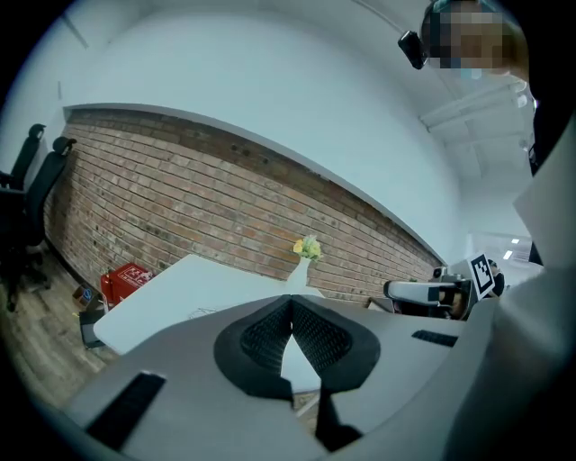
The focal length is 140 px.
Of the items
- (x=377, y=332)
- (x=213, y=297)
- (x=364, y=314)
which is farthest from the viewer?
(x=213, y=297)

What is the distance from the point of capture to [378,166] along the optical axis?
730mm

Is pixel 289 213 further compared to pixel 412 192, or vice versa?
pixel 412 192

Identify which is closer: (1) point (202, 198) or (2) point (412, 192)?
(1) point (202, 198)

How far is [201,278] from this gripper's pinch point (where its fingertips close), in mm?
531

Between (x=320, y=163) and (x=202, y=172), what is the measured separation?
61.6 cm

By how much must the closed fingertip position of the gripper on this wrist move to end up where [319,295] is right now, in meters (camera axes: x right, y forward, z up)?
(0.179, 0.630, -0.336)

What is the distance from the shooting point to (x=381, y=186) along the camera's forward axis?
75.1 cm

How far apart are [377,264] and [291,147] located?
106.4 centimetres

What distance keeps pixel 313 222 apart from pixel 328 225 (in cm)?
10.8

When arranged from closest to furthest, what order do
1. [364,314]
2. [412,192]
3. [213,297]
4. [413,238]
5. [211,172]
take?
[364,314] → [213,297] → [211,172] → [412,192] → [413,238]

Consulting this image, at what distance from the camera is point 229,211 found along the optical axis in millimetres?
672

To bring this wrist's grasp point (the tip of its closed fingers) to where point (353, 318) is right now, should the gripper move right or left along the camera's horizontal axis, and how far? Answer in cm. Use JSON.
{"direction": "right", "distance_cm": 2.9}

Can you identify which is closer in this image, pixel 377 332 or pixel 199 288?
pixel 377 332

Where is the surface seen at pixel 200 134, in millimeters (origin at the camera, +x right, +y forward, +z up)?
(-483, 579, 523)

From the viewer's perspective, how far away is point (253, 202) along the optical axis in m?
0.70

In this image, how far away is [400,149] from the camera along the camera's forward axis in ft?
2.55

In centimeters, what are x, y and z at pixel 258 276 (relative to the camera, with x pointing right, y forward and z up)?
(-16.3, 72.0, -26.3)

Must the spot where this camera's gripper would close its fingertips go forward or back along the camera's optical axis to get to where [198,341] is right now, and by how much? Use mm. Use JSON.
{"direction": "back", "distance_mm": 68}

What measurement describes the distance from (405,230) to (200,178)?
5.107 ft

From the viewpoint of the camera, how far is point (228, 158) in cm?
64.1

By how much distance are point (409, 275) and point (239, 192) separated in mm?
1802

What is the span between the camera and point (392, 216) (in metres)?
0.85

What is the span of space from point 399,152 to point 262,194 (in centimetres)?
105.6

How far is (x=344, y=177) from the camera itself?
2.213ft

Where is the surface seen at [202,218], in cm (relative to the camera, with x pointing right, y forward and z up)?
(-44.7, 63.6, 5.8)

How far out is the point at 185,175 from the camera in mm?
589
